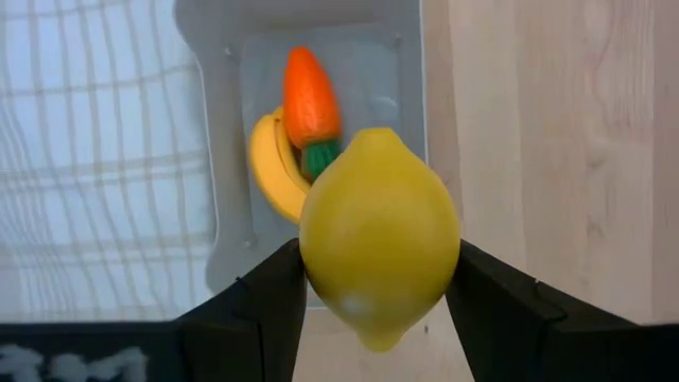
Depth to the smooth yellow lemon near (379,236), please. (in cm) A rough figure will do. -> roughly 8 cm
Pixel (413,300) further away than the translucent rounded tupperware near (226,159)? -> no
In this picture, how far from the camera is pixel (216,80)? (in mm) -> roughly 241 mm
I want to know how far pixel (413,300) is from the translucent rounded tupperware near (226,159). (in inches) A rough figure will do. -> roughly 8 in
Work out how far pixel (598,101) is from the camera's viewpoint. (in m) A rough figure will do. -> roughly 0.24 m
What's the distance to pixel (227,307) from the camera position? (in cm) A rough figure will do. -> roughly 6 cm
